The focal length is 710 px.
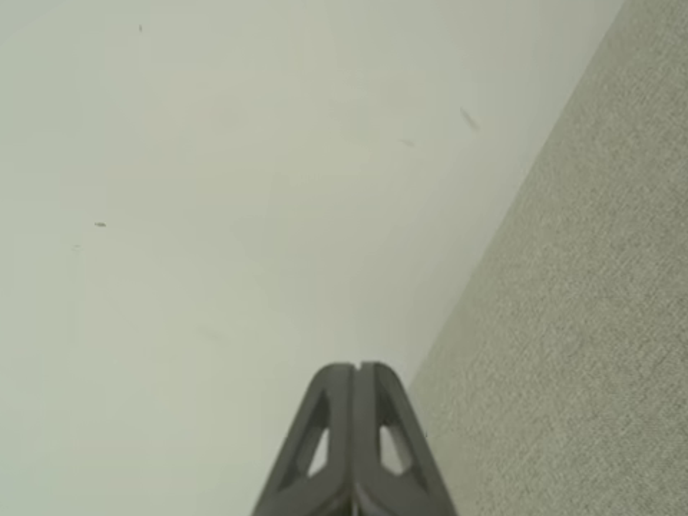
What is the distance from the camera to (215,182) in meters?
0.550

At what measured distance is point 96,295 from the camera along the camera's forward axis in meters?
0.608

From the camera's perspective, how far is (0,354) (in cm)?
64.2

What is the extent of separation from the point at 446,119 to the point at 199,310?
26.3 cm

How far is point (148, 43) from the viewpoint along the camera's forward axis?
50.0 cm

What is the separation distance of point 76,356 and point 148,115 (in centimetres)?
24.4

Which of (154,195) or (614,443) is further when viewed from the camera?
(154,195)

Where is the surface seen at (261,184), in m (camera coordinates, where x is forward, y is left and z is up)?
(0.550, 0.063, 0.055)

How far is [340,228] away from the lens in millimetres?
565

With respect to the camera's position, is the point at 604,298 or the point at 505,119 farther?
the point at 505,119

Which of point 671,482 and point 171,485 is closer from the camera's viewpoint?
point 671,482

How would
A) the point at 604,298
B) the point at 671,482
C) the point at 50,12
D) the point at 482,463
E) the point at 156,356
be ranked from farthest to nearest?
the point at 156,356 > the point at 50,12 > the point at 482,463 > the point at 604,298 > the point at 671,482

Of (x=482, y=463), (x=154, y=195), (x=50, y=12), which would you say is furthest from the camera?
(x=154, y=195)

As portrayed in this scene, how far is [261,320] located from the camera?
24.21 inches

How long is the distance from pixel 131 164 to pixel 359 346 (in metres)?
0.241

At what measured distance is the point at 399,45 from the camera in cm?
49.2

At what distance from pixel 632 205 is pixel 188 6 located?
0.336 meters

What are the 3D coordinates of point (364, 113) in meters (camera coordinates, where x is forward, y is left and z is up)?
(0.517, -0.015, 0.102)

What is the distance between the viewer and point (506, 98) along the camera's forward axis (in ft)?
1.662

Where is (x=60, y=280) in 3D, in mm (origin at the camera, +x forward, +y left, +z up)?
(602, 236, -20)

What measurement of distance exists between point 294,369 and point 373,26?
0.306 metres

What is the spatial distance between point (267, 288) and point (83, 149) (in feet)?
0.577

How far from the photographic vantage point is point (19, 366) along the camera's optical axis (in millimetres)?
649
